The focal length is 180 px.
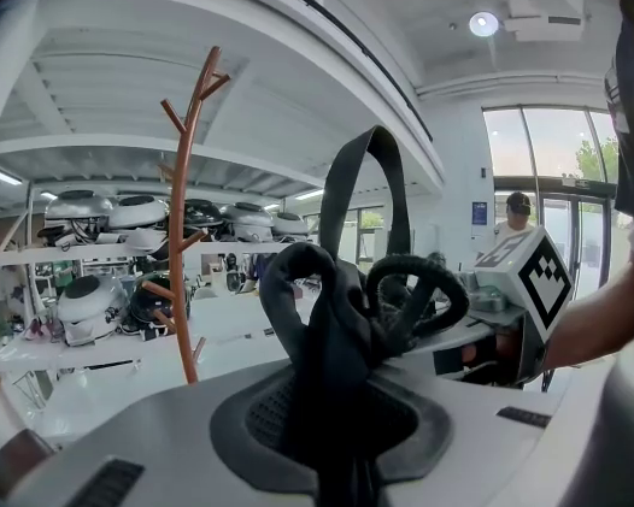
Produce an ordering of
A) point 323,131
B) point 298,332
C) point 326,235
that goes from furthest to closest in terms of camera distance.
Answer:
point 323,131 > point 326,235 > point 298,332

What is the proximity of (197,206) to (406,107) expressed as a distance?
266.6 centimetres

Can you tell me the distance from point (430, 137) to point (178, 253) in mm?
5306

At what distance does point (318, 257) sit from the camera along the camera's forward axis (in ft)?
0.317

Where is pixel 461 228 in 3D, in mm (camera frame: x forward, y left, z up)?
(3507, -3306, 652)

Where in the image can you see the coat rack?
(178,228)

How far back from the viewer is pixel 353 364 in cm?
7.7

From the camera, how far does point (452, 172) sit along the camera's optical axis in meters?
3.562

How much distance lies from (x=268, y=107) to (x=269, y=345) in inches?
106.11

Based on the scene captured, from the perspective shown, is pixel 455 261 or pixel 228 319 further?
pixel 455 261

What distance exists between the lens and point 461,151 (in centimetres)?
336.3

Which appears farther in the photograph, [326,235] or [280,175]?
[280,175]

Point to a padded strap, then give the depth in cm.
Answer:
(329, 360), 8.0 cm

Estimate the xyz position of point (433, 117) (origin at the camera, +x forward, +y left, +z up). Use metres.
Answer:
(3.682, -2.949, 3.659)

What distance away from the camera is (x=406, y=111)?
192.3cm

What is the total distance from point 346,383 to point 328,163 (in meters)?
4.009

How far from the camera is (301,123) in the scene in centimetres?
226.9

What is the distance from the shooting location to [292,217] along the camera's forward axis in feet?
4.759

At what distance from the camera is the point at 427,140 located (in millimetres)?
2527
